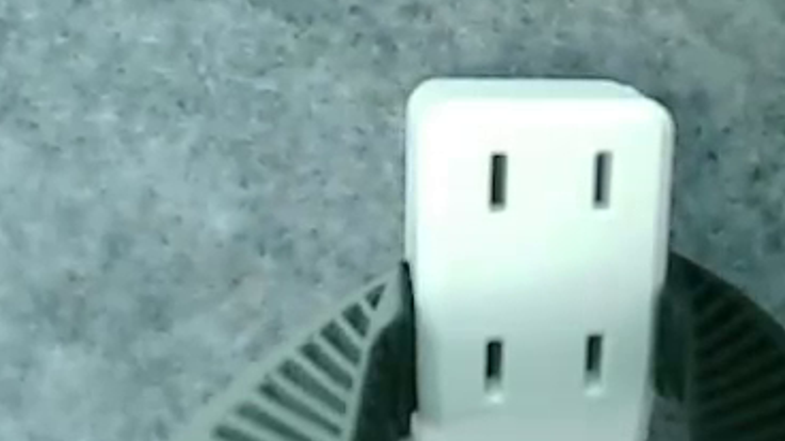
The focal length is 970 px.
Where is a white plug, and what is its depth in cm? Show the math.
Position in the image: (538, 177)
Endpoints: (415, 302), (656, 305)
Apparent span = sqrt((656 - 415)^2 + (305 - 302)^2) = 241 px
Real span: about 2.9 cm
Distance from the camera = focal length * real span / apparent span = 970 * 2.9 / 241 = 11.7 cm
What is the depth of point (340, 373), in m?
0.101
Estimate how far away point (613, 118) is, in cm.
11.2
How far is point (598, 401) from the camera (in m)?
0.119
